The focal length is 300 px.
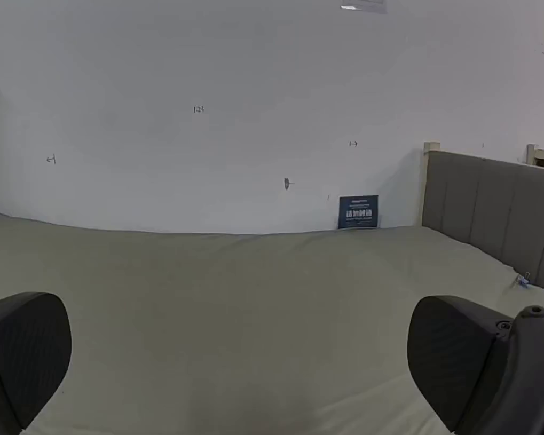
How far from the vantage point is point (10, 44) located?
0.835 metres

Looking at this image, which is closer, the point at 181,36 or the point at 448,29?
the point at 181,36

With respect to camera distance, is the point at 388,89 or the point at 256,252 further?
the point at 388,89

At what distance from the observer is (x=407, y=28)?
3.468 ft

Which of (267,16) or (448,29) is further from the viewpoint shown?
(448,29)

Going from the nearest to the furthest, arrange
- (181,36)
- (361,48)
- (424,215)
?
(181,36)
(361,48)
(424,215)

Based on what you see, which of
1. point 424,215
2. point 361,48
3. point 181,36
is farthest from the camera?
point 424,215

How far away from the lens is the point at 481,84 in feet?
3.863

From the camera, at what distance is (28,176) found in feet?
3.361

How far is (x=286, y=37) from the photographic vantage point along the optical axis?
1012 mm

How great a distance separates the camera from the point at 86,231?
102.6 cm

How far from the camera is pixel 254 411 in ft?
1.332

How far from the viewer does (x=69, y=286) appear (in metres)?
0.649

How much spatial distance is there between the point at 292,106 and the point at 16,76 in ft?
3.971

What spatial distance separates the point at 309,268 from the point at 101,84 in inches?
39.71

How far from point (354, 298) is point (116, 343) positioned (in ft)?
1.708

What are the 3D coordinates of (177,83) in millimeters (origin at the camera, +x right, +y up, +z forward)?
(-352, 490, 1010)

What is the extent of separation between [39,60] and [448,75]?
5.984ft

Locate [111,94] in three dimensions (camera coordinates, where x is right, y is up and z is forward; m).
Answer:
(-0.617, 0.453, 0.984)

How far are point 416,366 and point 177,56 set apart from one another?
3.837 ft

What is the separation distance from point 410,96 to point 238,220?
89.1 cm

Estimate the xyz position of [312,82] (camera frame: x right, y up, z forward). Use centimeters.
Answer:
(16.4, 50.8, 107.8)

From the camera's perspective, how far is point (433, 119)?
3.902 ft
